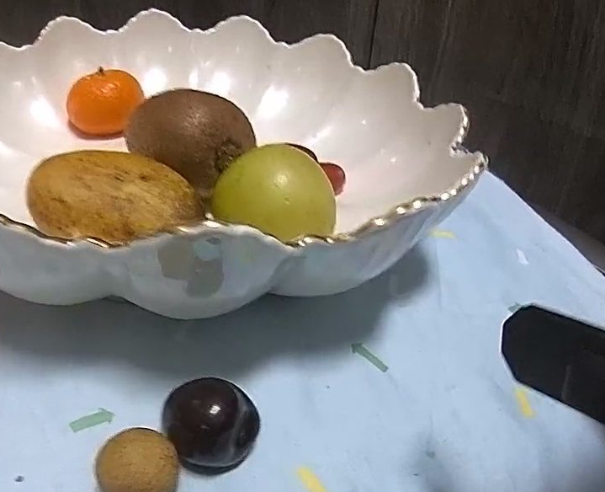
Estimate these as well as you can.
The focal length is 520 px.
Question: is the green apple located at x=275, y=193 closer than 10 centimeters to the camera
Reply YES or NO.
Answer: NO.

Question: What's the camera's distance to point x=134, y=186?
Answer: 18.8 centimeters.

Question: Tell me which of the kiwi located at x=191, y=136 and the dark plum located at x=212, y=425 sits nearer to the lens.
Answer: The dark plum.

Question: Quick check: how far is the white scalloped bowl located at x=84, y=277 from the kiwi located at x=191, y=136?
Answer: 9.8 centimeters.

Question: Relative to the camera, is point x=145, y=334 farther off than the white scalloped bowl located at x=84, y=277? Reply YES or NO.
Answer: YES.

